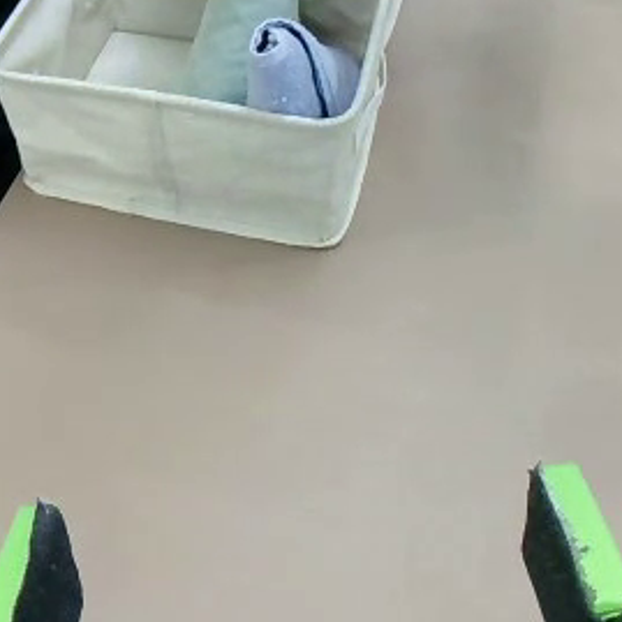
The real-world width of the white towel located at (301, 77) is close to 2.2 inches.
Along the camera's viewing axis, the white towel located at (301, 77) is 21.7 inches out.
